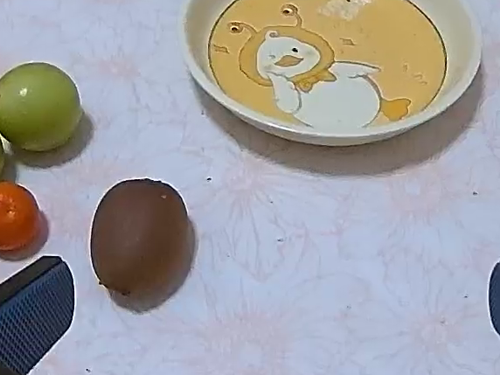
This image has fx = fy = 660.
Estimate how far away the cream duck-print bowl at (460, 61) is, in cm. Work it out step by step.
True size ≈ 19.7 cm
Edge pixels: (184, 40), (479, 40)
Size in pixels = 479 - 184 = 295 px
Depth = focal length · true size / size in pixels = 660 · 19.7 / 295 = 44.1 cm
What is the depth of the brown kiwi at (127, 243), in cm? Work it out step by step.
True size ≈ 5.5 cm
Edge pixels: (89, 243), (194, 243)
Size in pixels = 194 - 89 = 105 px
Depth = focal length · true size / size in pixels = 660 · 5.5 / 105 = 34.6 cm
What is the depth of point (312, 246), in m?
0.35
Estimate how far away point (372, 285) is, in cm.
33.9
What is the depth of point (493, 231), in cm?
36.1
